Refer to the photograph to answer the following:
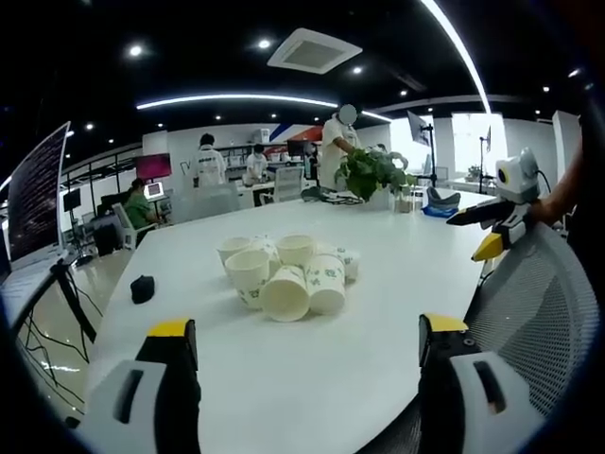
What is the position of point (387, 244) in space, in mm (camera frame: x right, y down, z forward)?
(225, 50, 527)

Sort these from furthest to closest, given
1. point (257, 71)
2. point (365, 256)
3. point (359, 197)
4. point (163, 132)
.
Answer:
point (163, 132)
point (257, 71)
point (359, 197)
point (365, 256)

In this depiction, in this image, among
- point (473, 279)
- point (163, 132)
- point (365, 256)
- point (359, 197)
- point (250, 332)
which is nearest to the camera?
point (250, 332)

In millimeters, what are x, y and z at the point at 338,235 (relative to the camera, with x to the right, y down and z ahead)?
(102, 29, 627)

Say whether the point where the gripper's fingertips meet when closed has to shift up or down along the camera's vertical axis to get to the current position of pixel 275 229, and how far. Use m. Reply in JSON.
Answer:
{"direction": "up", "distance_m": 0.040}

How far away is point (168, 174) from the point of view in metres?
2.311

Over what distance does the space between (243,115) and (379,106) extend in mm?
3842

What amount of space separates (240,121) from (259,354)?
5610mm

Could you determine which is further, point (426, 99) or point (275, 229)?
point (426, 99)

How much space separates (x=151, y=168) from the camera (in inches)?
81.29

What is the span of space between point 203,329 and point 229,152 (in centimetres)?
526.2

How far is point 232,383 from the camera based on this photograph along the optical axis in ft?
0.554

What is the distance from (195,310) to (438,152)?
624.9 cm

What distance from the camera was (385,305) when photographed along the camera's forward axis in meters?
0.294

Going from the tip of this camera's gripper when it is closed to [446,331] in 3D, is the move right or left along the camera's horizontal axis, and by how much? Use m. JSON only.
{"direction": "right", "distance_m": 0.070}

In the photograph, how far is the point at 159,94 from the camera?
2244mm

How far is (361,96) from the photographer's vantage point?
4.129 meters

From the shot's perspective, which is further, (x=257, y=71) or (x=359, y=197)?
(x=257, y=71)

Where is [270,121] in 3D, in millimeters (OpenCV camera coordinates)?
(-1027, -3017, 5142)

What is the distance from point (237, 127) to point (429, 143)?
4.759 metres

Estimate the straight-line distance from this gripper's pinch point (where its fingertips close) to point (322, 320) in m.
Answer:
0.182

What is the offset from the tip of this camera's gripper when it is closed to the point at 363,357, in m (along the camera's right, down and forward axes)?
(0.073, 0.110, 0.078)

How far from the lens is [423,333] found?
80 millimetres

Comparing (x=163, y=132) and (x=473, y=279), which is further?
(x=163, y=132)

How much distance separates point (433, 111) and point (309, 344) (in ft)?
21.010

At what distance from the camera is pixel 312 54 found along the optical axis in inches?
72.56

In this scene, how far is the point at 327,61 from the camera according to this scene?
2061mm
